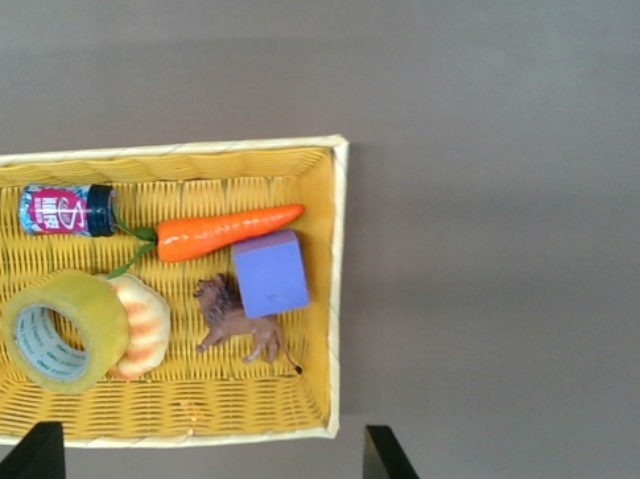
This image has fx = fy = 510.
tool tip to the purple block, distance please
A) 29.5cm
B) 94.7cm
C) 52.8cm
D) 16.5cm
=> A)
Tell me how much farther the gripper must advance to line up with the small dark bottle.
A) 16.3cm
B) 29.8cm
=> B)
how far to strafe and how far to raise or lower to aim at the small dark bottle
A) right: 15.0cm and up: 6.2cm
B) left: 15.0cm and down: 6.2cm
C) left: 15.0cm and up: 6.2cm
D) right: 15.0cm and down: 6.2cm
=> C)
gripper pushed 50cm where it points... still short of the striped croissant toy?
A) Yes
B) No
=> B)
I need to line up with the striped croissant toy. How far sideways?
A) left: 9.2cm
B) right: 9.2cm
=> A)
How much distance separates the camera from the carrot?
A) 26.3cm
B) 85.3cm
C) 153.5cm
D) 47.4cm
=> D)
